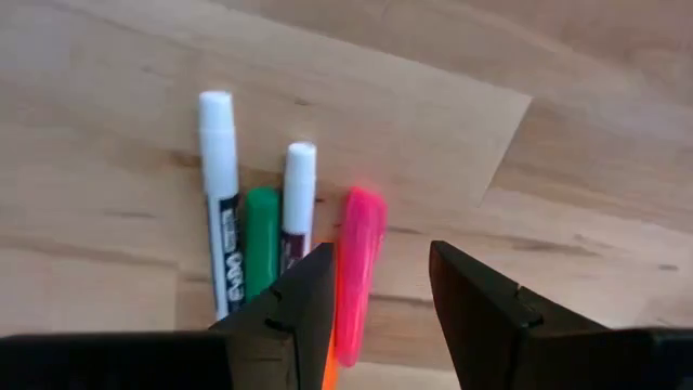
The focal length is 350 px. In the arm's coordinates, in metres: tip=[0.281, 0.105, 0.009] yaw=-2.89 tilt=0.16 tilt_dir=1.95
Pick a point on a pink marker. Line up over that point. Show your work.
Pink marker: at (360, 255)
Spot straight below the gripper: (381, 223)
Error right in the picture ≈ -0.008 m
Error up in the picture ≈ -0.012 m
Picture right, in the arm's axes = (cos(yaw), sin(yaw)) = (cos(-2.89), sin(-2.89)) = (-0.969, -0.249)
Picture up, in the arm's axes = (-sin(yaw), cos(yaw)) = (0.249, -0.969)
Move = error right × picture right + error up × picture up = -0.008 × (-0.969, -0.249) + (-0.012) × (0.249, -0.969) = (0.005, 0.014) m
Target = tip + move = (0.281, 0.105) + (0.005, 0.014) = (0.286, 0.119) m
Distance to move = √(0.005² + 0.014²) = 0.015 m
Lined up before the move (within 0.02 m)? 0.015 < 0.02, so yes
